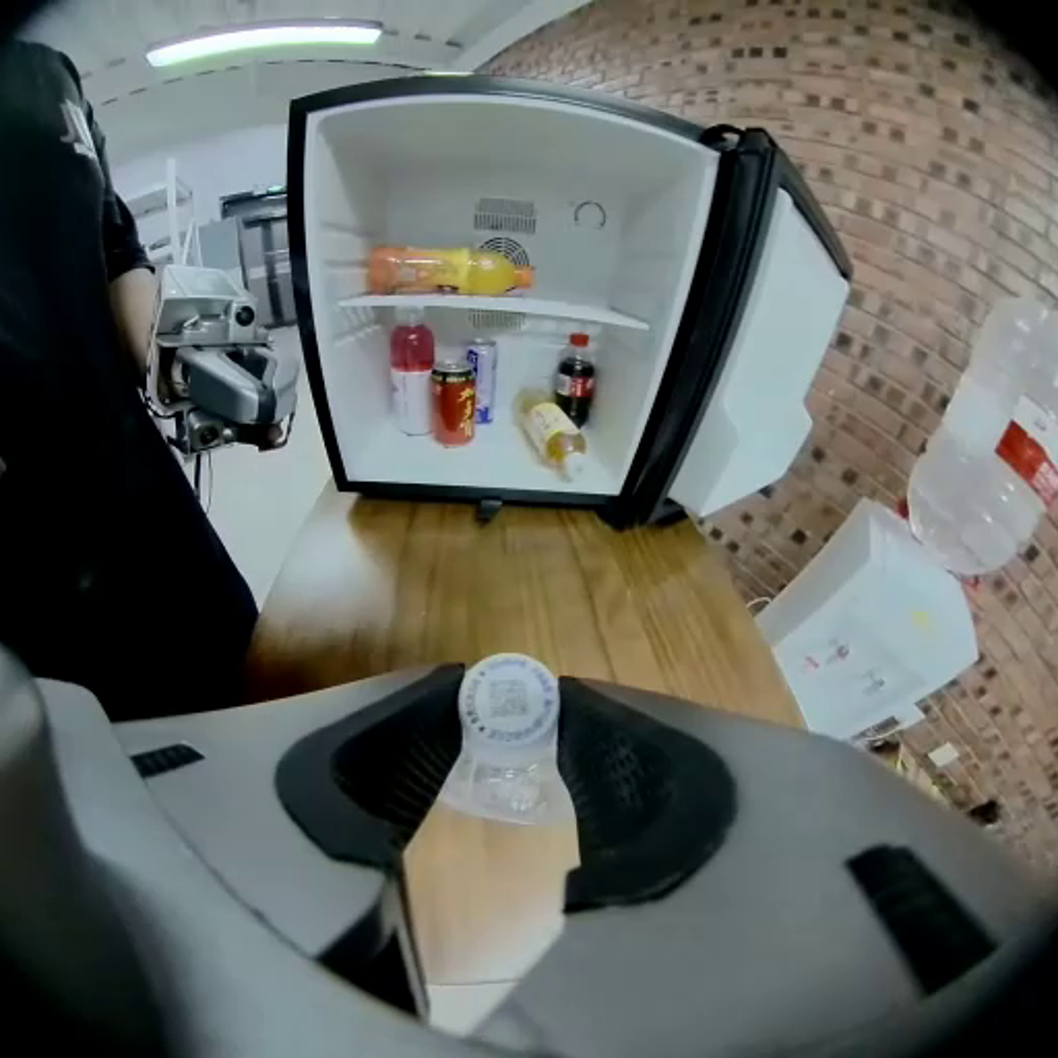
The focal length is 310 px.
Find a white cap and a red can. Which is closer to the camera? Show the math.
White cap: pixel (507, 693), depth ≈ 9.4 cm
Red can: pixel (451, 377), depth ≈ 39.3 cm
Comparison: 9.4 < 39.3
Answer: white cap
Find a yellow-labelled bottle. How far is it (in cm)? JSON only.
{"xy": [395, 269], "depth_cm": 31.2}
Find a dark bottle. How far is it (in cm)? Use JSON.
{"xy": [575, 377], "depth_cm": 46.9}
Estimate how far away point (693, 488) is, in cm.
36.5
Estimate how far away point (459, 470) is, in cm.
43.5
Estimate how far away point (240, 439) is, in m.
0.227
